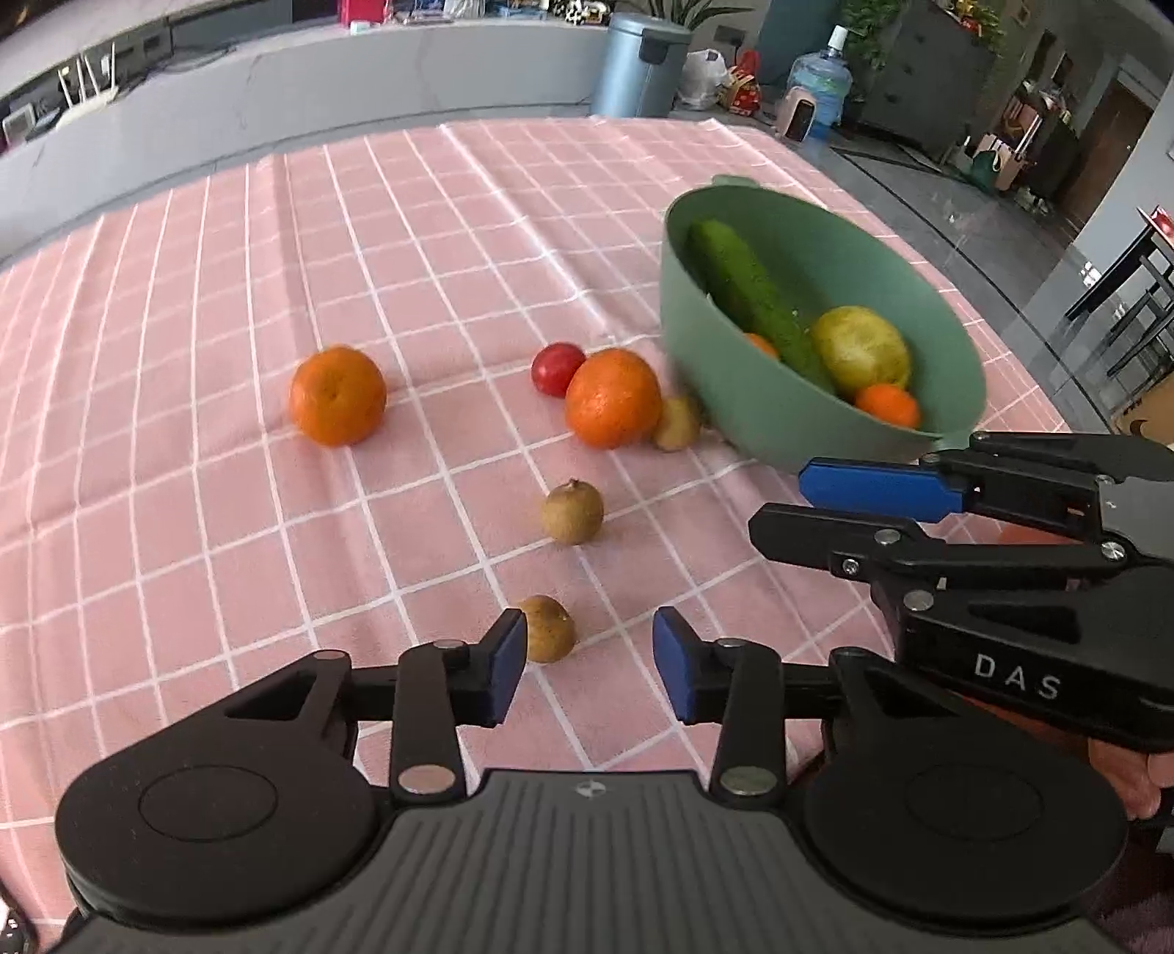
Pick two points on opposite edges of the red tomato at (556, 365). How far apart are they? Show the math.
Actual size ≈ 2.9 cm
Edge pixels: (540, 393), (569, 343)
Apparent size = sqrt((569 - 540)^2 + (393 - 343)^2) = 58 px
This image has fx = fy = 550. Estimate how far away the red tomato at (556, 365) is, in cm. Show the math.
Distance from the camera = focal length * actual size / apparent size = 550 * 2.9 / 58 = 27.5 cm
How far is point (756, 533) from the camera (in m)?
0.156
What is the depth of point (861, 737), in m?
0.065
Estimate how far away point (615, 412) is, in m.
0.231
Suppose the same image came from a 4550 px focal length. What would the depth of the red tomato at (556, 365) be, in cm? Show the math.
Distance from the camera = focal length * actual size / apparent size = 4550 * 2.9 / 58 = 227.5 cm
